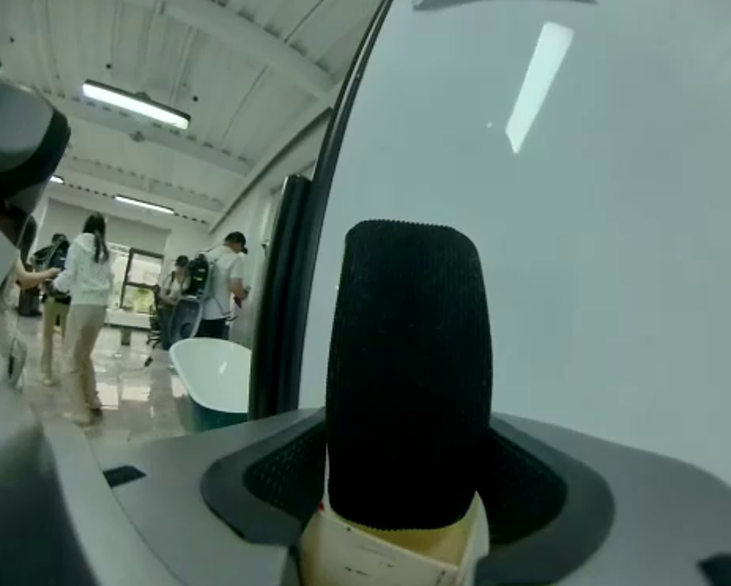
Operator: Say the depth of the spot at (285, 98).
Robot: around 1.841 metres
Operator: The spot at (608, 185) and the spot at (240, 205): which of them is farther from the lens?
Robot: the spot at (240, 205)
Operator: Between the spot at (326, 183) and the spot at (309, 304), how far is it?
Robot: around 0.089 metres
